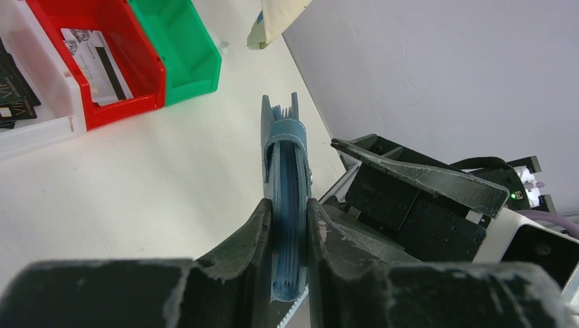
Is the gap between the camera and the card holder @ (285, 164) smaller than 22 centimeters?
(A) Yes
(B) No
A
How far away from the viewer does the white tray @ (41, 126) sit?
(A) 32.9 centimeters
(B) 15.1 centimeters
A
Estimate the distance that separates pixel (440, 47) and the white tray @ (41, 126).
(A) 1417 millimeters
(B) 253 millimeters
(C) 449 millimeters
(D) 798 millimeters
D
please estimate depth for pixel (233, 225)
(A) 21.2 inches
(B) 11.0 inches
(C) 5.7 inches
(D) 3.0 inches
A
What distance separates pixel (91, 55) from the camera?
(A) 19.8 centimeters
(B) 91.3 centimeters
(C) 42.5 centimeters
C
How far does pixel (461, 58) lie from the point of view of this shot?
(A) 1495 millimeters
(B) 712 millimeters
B
